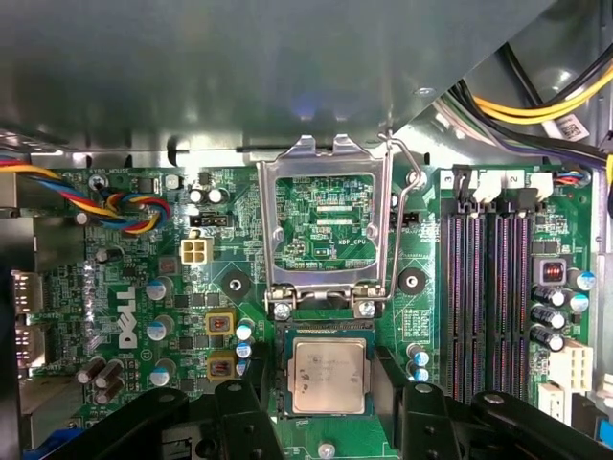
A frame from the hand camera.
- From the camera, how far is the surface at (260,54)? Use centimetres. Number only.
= 6.9
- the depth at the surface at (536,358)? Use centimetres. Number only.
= 16.7
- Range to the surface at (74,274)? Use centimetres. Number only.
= 15.9
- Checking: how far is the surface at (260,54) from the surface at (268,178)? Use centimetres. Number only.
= 6.9
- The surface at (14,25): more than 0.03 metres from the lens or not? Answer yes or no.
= Yes
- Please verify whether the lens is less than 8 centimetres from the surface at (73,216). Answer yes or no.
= No
